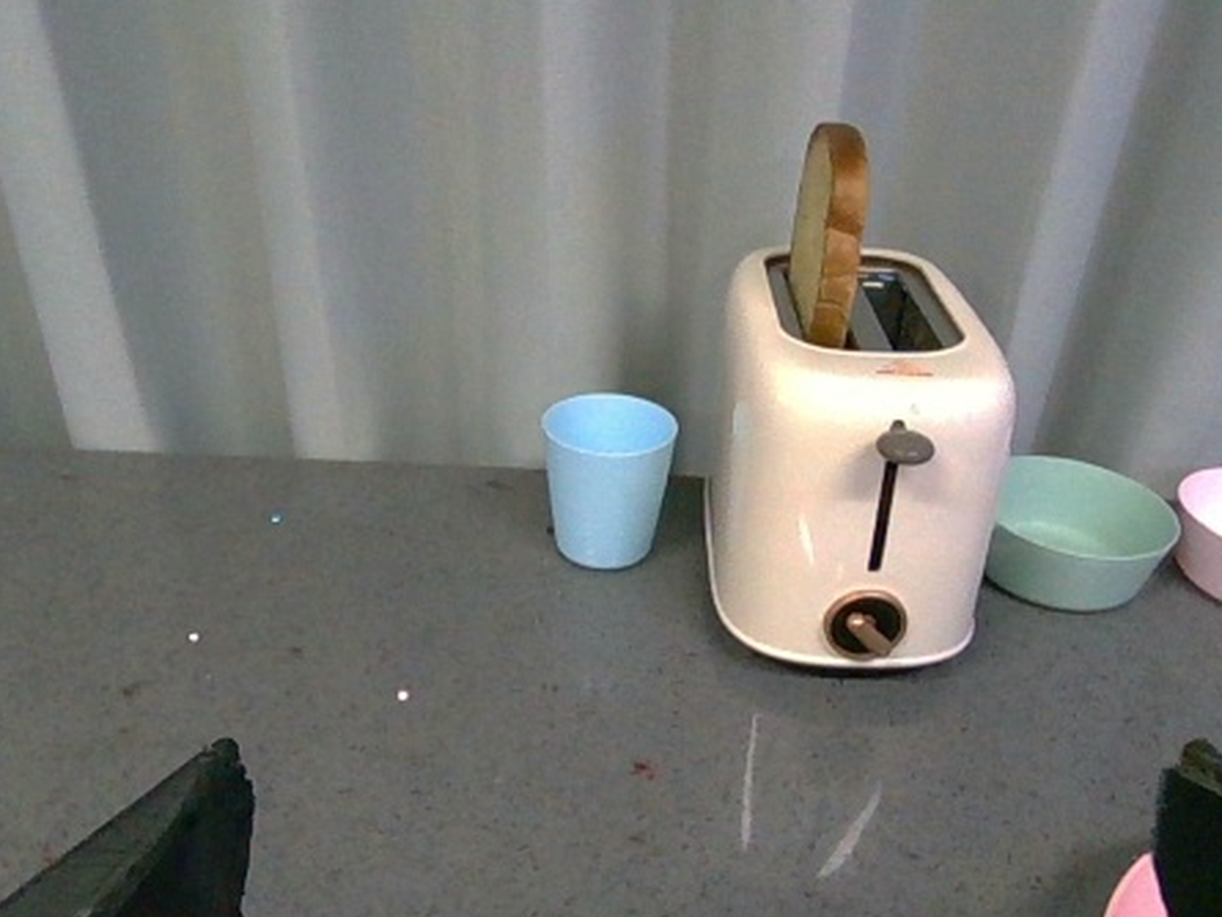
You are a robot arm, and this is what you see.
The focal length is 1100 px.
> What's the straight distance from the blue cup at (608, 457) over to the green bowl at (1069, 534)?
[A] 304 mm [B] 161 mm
[A] 304 mm
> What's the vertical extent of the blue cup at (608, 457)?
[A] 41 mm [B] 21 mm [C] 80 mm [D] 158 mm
[C] 80 mm
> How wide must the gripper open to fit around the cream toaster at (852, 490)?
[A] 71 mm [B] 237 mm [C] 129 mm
[C] 129 mm
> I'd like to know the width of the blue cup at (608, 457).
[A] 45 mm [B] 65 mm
[B] 65 mm
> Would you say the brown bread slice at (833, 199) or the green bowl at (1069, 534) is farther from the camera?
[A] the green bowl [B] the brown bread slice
[A] the green bowl
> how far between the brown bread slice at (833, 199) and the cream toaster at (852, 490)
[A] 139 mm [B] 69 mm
[A] 139 mm
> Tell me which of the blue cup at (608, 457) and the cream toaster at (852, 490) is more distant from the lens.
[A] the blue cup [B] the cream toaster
[A] the blue cup
